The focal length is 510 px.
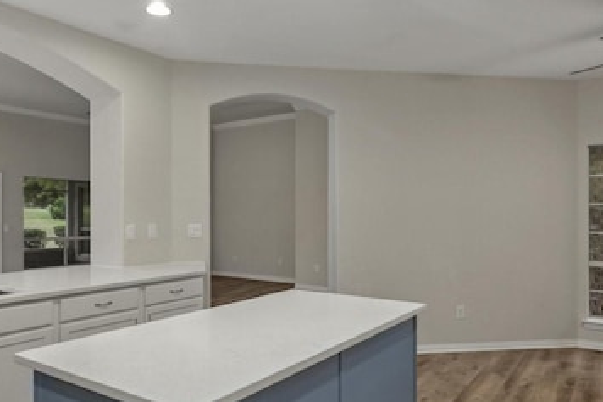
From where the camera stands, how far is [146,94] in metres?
4.10

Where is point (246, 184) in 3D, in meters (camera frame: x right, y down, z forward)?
(-1.02, -0.30, 9.23)

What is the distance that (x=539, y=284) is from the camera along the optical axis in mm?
5185

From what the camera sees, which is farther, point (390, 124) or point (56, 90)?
point (56, 90)

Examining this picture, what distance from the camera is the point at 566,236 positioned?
5.23m

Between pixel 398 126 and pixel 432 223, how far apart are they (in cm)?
99

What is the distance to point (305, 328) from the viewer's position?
6.46 ft

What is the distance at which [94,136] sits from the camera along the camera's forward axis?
404cm

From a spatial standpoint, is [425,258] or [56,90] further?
[56,90]

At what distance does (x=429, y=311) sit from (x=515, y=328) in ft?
2.97

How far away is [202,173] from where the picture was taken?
14.4 ft

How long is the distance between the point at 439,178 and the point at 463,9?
75.7 inches

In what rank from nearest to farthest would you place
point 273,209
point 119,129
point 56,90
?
point 119,129 < point 56,90 < point 273,209

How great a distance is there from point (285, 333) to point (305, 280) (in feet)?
18.6

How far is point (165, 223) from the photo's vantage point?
14.0 ft

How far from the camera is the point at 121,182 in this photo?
388 cm

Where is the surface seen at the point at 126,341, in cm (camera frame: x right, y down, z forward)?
(-62, 49, 174)

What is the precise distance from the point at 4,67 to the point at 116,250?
255 cm

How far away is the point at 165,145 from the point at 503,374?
3441mm

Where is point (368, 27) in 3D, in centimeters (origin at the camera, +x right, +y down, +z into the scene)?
(47, -124, 373)

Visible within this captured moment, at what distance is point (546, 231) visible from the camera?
5191 mm

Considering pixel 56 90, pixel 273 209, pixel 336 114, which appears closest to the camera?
pixel 336 114

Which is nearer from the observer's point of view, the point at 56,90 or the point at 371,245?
the point at 371,245
